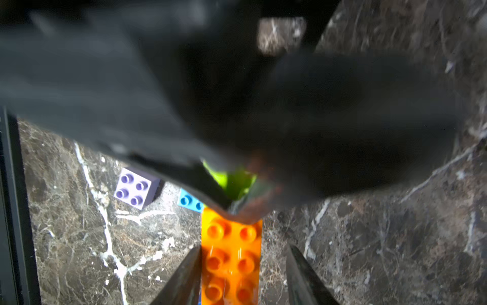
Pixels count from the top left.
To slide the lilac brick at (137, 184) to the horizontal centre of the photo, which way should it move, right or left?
right
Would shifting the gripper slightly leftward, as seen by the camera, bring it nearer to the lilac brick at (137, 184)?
yes
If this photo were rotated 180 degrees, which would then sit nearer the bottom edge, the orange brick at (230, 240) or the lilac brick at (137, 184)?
the lilac brick
